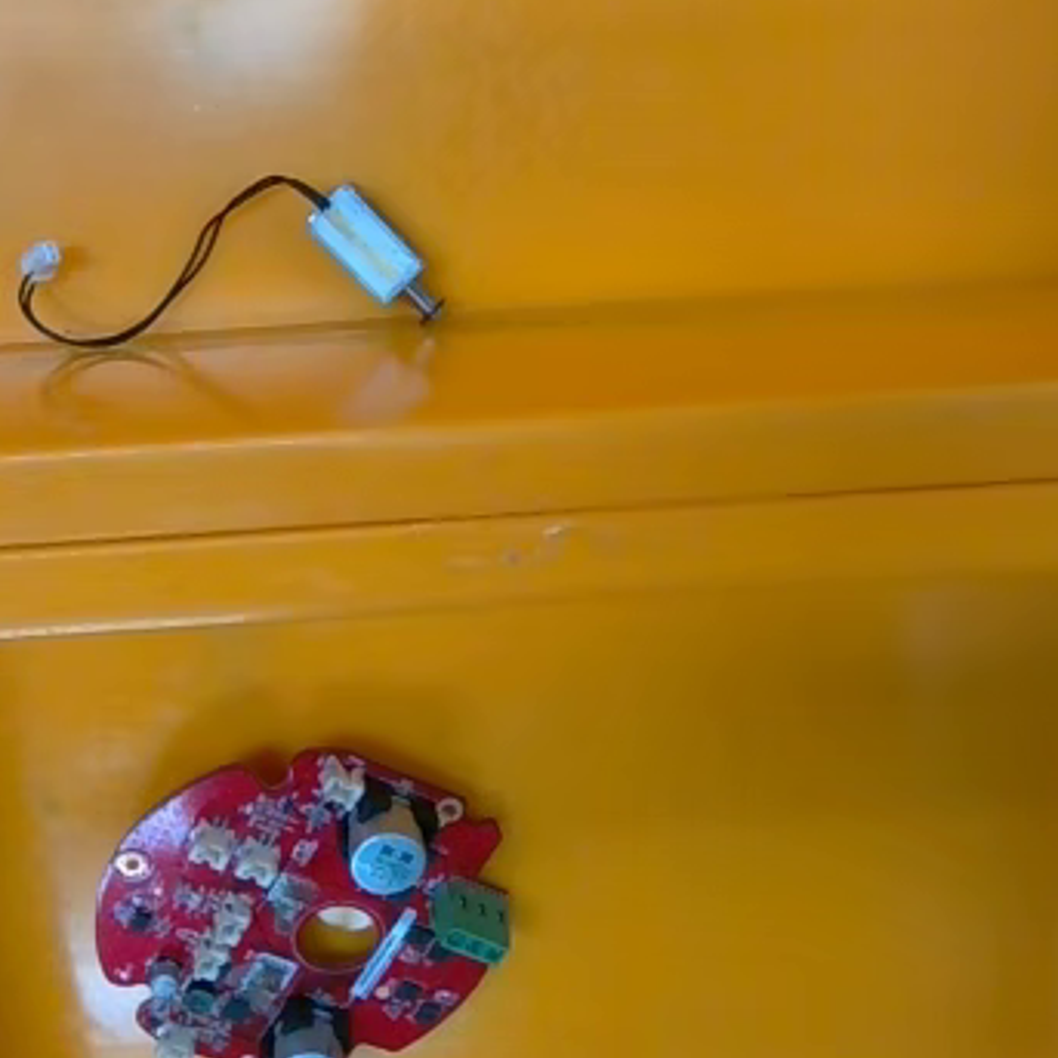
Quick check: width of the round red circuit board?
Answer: roughly 3.7 inches
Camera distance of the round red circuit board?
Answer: roughly 10.7 inches
